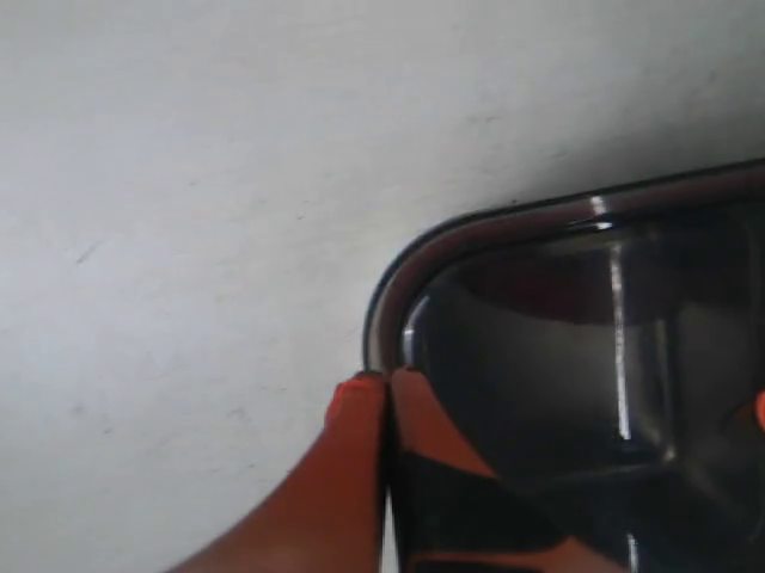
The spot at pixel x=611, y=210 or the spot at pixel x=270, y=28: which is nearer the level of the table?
The spot at pixel x=270, y=28
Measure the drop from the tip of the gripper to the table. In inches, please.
4.8 inches
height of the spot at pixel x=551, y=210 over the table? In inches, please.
2.5 inches
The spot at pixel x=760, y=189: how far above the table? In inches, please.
2.4 inches
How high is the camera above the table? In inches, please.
9.1 inches
